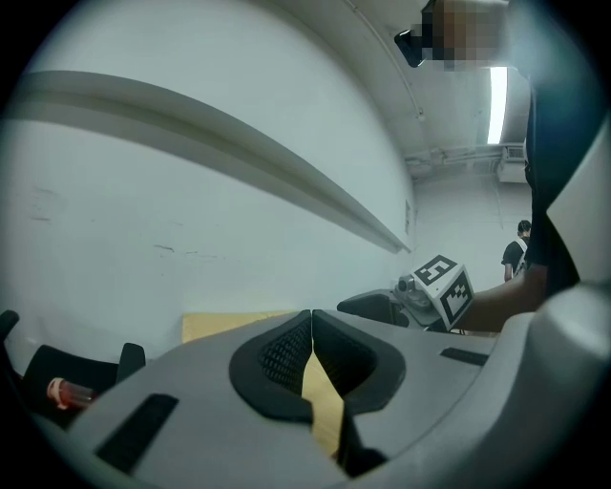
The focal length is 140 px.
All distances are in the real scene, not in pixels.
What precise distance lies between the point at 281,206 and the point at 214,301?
0.539 m

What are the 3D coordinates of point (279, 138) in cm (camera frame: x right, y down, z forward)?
(-11.5, -42.5, 50.5)

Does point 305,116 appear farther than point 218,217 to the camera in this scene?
Yes

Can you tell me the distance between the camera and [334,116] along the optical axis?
750 millimetres

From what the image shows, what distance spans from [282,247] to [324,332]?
660mm

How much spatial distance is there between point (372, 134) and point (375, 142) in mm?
91

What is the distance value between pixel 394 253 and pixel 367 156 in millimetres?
1610

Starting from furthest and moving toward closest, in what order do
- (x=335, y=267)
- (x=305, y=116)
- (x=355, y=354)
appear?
(x=335, y=267) → (x=305, y=116) → (x=355, y=354)

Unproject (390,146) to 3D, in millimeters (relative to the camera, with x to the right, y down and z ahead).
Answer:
(1127, -1300, 1578)

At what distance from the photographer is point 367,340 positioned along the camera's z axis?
63 mm

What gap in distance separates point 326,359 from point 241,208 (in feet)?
2.053

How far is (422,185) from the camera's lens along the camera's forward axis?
2531 mm

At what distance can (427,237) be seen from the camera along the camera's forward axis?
7.778 ft

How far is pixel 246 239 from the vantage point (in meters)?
0.610

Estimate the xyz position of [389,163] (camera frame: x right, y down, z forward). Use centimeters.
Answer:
(97.2, -94.2, 146.3)

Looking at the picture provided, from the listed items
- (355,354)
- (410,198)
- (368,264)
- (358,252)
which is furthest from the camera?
(410,198)

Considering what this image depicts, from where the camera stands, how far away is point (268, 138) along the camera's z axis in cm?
48.6

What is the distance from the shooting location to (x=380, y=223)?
124.2cm

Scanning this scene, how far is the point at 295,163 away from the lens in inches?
25.14

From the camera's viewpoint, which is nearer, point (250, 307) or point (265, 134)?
point (265, 134)

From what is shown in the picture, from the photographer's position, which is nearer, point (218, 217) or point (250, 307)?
point (218, 217)

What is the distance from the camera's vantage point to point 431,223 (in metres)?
2.348

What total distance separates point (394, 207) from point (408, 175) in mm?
1414
